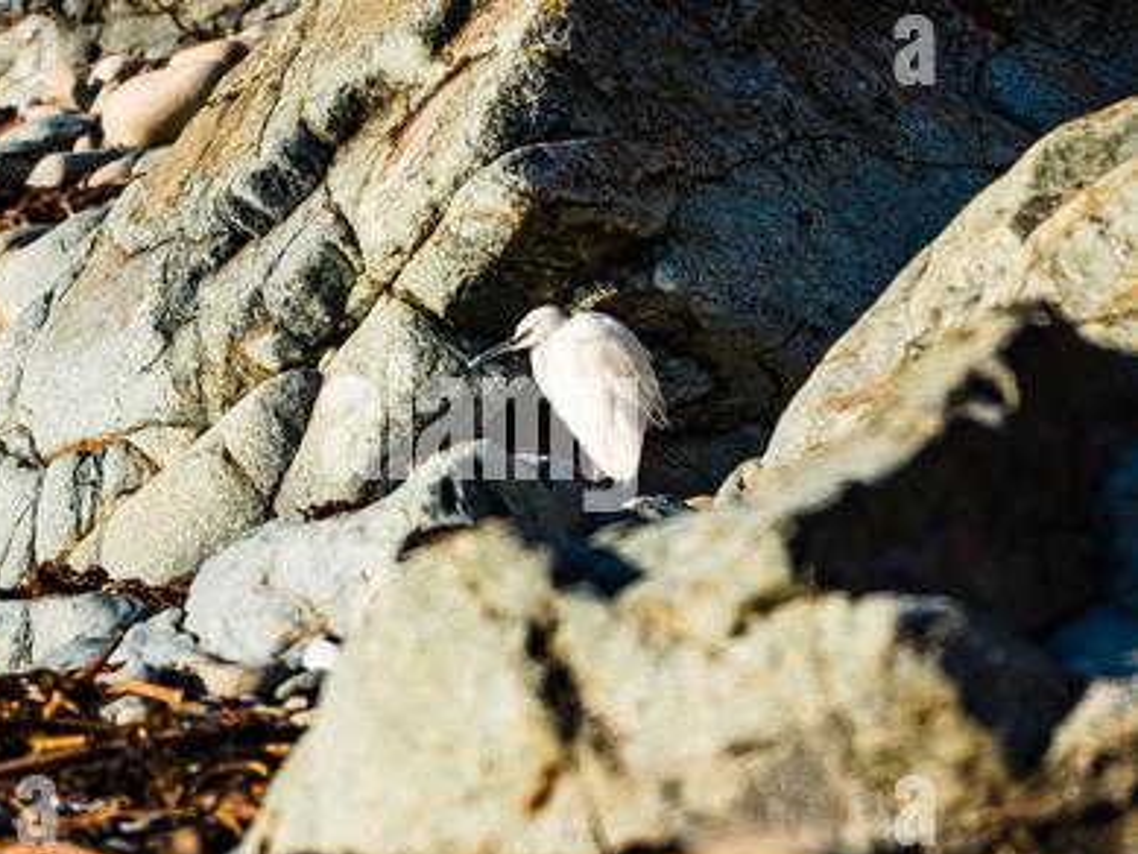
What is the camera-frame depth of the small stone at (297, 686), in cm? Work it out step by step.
Edge pixels: (275, 690), (321, 686)
Actual span across the view ≈ 15.9 cm
Apparent span = √((321 - 275)² + (690 - 686)²) = 46 px
Focal length ≈ 1980 px
Distance = focal length × actual span / apparent span = 1980 × 15.9 / 46 = 684.4 cm
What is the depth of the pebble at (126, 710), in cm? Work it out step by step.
Edge pixels: (99, 715), (148, 707)
Actual span across the view ≈ 16.5 cm
Apparent span = √((148 - 99)² + (715 - 707)²) = 50 px
Distance = focal length × actual span / apparent span = 1980 × 16.5 / 50 = 653.4 cm
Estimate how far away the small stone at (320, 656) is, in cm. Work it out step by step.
Edge pixels: (301, 654), (339, 654)
Actual span across the view ≈ 13.2 cm
Apparent span = 339 - 301 = 38 px
Distance = focal length × actual span / apparent span = 1980 × 13.2 / 38 = 687.8 cm
